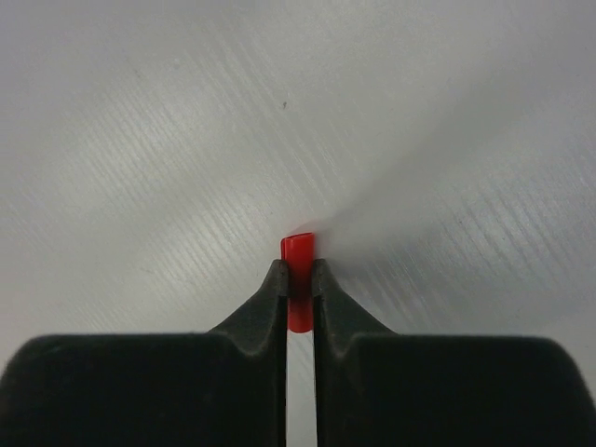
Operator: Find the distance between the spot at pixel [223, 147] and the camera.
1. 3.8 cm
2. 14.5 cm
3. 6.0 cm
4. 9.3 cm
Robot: 2
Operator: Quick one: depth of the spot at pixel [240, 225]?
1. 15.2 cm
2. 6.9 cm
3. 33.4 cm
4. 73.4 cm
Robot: 1
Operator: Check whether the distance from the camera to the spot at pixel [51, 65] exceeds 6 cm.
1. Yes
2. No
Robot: 1
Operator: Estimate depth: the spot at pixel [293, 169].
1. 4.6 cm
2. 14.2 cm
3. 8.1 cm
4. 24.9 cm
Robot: 2
